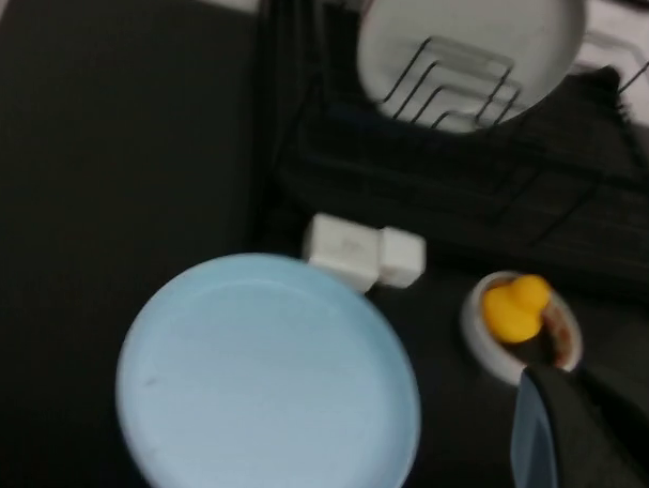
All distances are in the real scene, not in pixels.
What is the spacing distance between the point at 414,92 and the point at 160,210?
0.246 metres

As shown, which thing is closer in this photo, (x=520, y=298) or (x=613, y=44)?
(x=520, y=298)

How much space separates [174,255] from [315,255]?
102mm

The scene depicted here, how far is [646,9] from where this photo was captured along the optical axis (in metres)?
0.712

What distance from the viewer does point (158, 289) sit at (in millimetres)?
444

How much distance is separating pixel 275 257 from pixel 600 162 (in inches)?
16.47

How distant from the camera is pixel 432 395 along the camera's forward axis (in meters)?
0.464

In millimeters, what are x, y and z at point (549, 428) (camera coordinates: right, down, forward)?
(31, 26, 91)

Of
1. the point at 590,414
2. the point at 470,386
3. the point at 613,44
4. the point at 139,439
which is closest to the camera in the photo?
the point at 590,414

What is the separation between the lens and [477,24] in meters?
0.574

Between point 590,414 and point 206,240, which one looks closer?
point 590,414

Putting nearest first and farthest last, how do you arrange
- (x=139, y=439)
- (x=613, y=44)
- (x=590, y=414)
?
(x=590, y=414) → (x=139, y=439) → (x=613, y=44)

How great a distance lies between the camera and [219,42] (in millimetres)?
634

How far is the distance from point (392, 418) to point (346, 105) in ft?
0.693

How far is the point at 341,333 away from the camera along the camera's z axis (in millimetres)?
465

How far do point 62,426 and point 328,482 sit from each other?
0.161 m

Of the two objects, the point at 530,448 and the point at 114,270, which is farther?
the point at 114,270

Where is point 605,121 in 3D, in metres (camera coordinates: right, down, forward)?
(0.322, -0.141, 0.751)

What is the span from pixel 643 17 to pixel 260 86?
0.435 meters

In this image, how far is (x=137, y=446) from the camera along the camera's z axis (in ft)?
1.199

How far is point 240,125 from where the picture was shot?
0.572 metres

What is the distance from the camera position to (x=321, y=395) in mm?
432

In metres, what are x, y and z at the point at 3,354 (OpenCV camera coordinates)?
(-0.189, 0.065, 0.381)
